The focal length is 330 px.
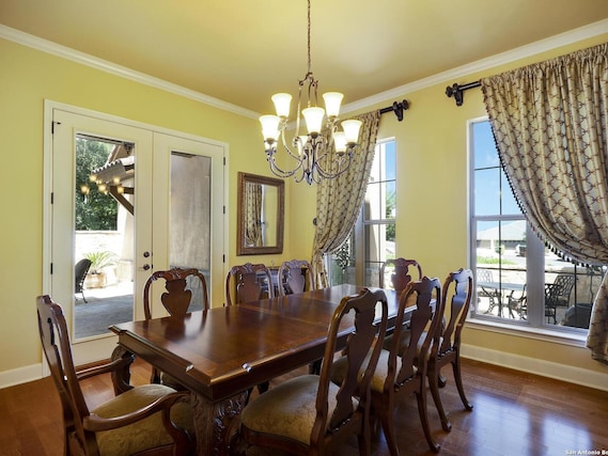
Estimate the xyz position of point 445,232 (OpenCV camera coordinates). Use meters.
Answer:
(1.50, 0.05, 3.48)

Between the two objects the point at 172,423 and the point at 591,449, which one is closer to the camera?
the point at 172,423

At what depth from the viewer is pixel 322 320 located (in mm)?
1992

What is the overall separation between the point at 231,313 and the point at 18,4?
2.78m

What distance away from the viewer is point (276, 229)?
16.2ft

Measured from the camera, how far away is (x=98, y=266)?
133 inches

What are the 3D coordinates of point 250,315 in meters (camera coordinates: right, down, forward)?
(-0.34, 0.57, 2.17)

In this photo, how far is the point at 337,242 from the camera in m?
4.33

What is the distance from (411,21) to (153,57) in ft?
7.82

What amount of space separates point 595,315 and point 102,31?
4605 mm

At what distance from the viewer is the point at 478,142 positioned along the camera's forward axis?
337 cm

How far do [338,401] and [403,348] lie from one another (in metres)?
1.20

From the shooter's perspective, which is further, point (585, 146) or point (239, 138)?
point (239, 138)

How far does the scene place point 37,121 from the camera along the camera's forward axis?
303 cm

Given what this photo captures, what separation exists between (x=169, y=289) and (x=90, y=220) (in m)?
1.63

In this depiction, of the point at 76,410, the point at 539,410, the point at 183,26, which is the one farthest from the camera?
the point at 183,26

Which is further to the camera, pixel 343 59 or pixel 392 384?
pixel 343 59

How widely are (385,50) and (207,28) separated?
1.57 metres

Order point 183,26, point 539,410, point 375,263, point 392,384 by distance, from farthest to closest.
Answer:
point 375,263, point 183,26, point 539,410, point 392,384

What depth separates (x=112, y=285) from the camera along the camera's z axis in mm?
3454

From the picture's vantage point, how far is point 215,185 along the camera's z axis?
4.28 meters

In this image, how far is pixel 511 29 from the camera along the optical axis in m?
2.73

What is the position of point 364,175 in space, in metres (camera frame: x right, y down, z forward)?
(0.75, -0.64, 4.07)
